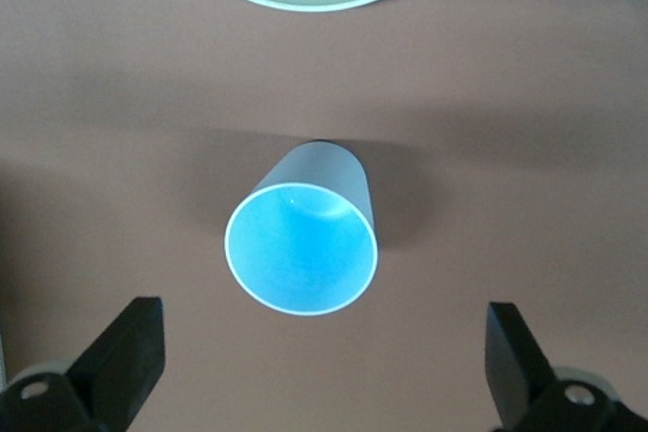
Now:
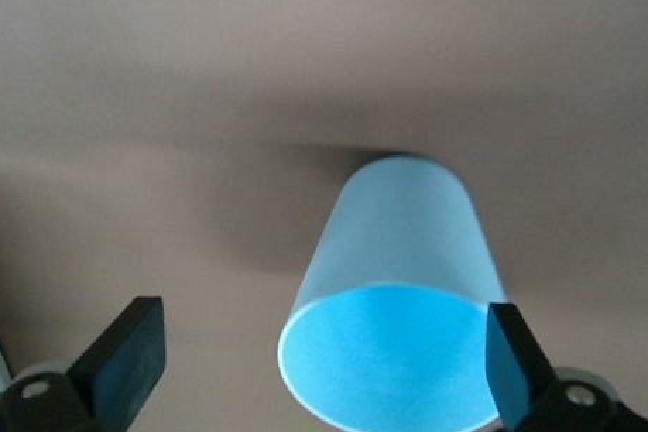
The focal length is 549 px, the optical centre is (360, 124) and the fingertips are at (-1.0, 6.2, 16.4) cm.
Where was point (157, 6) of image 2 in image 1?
[141, 54]
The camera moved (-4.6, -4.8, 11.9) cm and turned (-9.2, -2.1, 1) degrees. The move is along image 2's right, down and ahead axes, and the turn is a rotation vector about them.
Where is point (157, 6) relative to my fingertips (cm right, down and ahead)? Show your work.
Same point in image 1: (141, 54)
Lens distortion: small
Corrected for the turn = (141, 54) rotated by (9.2, 2.1, -1) degrees = (155, -33)
Disparity in y = -33 - 6 = -39 px
Pixels from centre = -33 - 124 = -157 px
Depth = (focal length · move down - pixels from centre · move ahead) / disparity = (549 · (-4.8) - (-157) · 11.9) / (-39) = (-2635.2 - (-1868.3)) / (-39) = -766.9 / (-39) = 19.7 cm
Right of the camera = (x - centre x) · depth / focal length = (157 - 360) · 19.7 / 549 = -7.3 cm
Down from the camera = (y - centre y) · depth / focal length = (6 - 124) · 19.7 / 549 = -4.2 cm
From the fingertips = (right, down, depth) - fingertips = (-7.3, -4.2, 19.7) - (-1.0, 6.2, 16.4) = (-6.3, -10.4, 3.3) cm
If I closed now, would that point be between the fingertips? no
